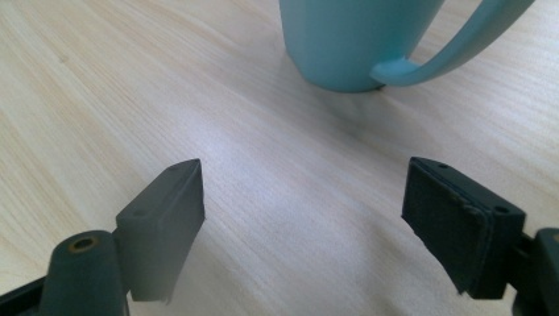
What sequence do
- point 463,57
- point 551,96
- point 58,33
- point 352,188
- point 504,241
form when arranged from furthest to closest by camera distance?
point 58,33 → point 551,96 → point 352,188 → point 463,57 → point 504,241

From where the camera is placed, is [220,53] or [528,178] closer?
[528,178]

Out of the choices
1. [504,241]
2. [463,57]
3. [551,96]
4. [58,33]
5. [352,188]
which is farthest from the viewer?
[58,33]

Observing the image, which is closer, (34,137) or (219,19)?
(34,137)

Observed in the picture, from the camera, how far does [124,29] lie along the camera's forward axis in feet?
0.63

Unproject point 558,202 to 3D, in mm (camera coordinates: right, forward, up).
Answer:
(121, 123, -19)

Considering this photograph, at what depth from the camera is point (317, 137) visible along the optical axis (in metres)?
0.14

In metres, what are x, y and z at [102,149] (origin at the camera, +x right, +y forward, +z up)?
(-0.089, 0.144, 0.004)

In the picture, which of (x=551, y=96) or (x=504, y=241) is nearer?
(x=504, y=241)

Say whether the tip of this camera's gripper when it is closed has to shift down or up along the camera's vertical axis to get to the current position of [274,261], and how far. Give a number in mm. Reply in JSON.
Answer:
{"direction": "down", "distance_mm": 35}

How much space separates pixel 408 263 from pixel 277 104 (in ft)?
0.32

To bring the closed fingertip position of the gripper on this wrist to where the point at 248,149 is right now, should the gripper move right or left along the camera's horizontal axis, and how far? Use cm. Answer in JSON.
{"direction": "left", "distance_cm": 2.4}

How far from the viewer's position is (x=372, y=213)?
0.12 meters

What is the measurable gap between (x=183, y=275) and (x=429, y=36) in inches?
7.62

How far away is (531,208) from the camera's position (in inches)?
4.80

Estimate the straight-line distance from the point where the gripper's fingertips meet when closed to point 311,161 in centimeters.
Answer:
2.6

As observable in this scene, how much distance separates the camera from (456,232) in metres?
0.07

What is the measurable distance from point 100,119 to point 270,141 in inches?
3.69

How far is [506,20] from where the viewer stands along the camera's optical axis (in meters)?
0.08

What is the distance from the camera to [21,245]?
119 millimetres

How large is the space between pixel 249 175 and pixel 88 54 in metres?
0.14

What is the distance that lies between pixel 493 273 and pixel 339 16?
0.330ft

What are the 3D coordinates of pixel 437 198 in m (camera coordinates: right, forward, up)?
(0.044, 0.079, -0.011)

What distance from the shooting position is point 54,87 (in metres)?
0.17

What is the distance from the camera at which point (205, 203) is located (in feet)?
0.42

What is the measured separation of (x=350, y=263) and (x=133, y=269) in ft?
0.26

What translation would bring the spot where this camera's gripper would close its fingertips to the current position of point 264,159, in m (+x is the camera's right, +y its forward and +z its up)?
(-0.016, 0.025, 0.005)
